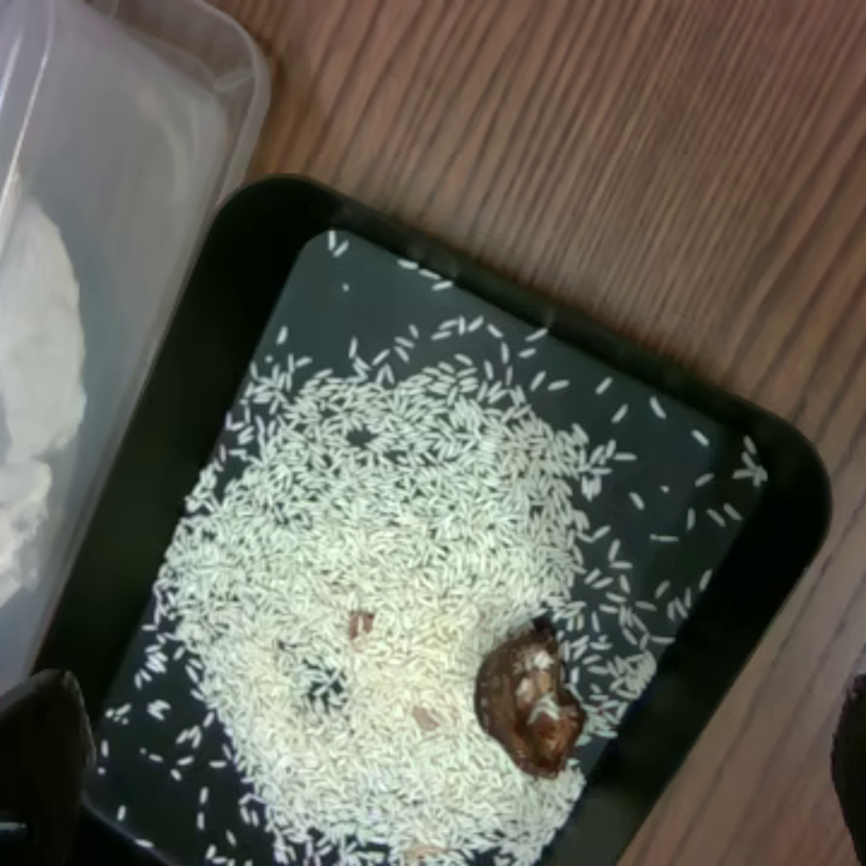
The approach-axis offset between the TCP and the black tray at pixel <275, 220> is 17.1 centimetres.
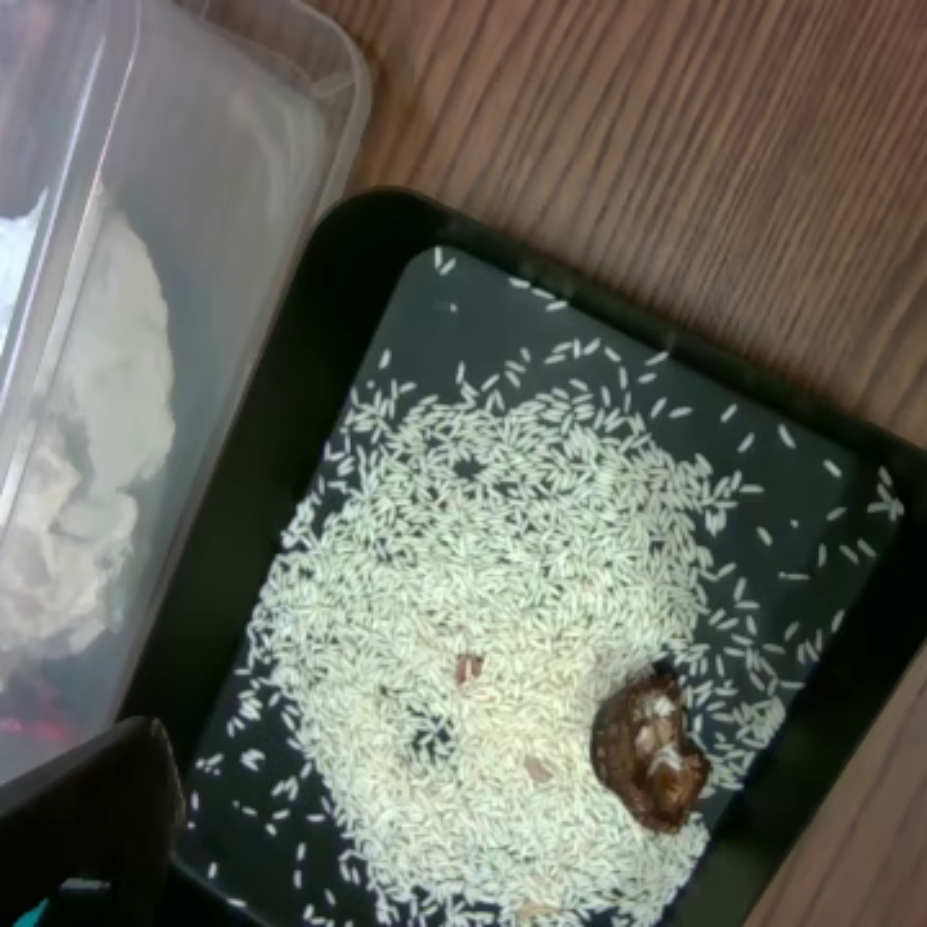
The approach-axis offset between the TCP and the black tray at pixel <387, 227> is 17.3 centimetres.
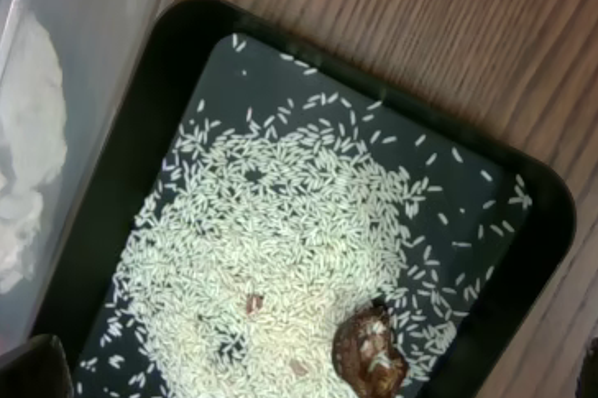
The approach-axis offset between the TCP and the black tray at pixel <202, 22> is 17.3 centimetres.
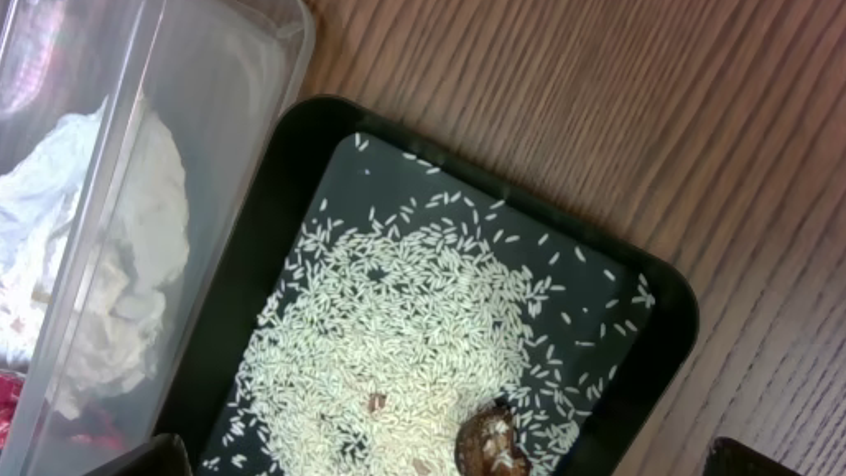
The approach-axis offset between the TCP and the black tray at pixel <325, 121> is 17.3 centimetres.
